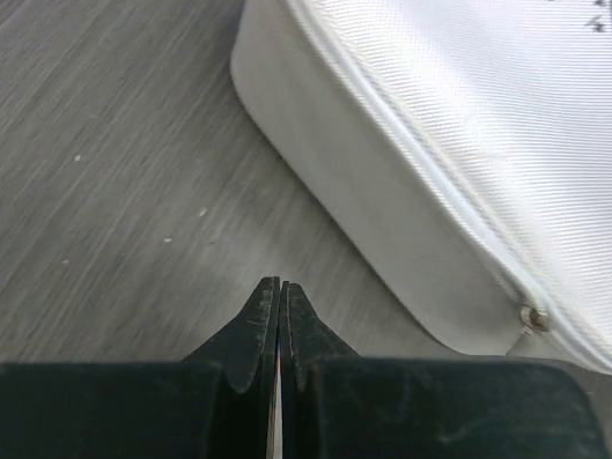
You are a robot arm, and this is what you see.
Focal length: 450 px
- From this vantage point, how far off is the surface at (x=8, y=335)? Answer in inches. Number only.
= 7.3
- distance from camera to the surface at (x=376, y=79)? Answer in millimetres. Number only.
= 153
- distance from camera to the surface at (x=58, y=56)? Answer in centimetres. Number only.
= 21.6
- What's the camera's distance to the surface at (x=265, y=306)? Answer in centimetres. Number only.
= 11.3
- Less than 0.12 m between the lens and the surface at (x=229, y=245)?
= no
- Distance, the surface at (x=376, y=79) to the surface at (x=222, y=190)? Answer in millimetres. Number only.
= 102
